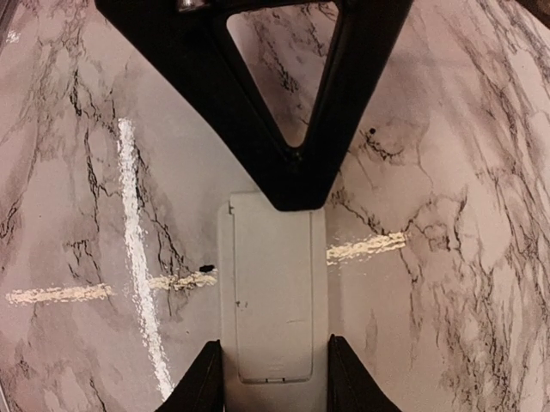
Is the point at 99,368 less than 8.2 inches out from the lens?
yes
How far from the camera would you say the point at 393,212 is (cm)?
about 11.8 centimetres
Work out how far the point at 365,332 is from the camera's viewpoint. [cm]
about 10.8 centimetres
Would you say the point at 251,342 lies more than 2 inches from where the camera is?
yes
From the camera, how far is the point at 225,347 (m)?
about 0.085 metres
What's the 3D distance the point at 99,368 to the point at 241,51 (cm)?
about 15.7 centimetres
